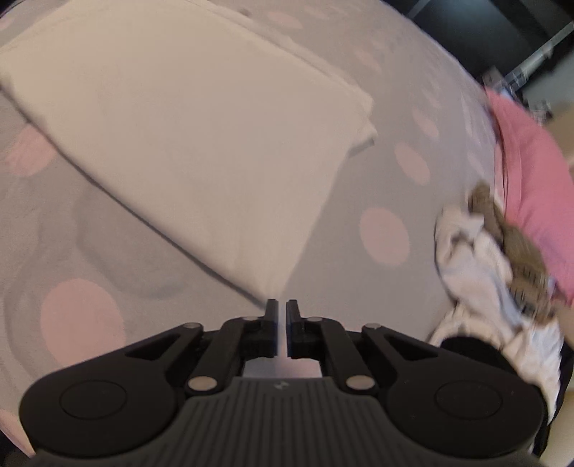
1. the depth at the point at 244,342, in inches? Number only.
3.5
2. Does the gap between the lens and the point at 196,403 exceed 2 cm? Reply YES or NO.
YES.
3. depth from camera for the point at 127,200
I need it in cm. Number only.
18.3
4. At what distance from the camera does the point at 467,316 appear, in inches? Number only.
10.1
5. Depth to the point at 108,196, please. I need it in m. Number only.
0.177
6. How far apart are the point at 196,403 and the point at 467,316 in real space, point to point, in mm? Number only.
320
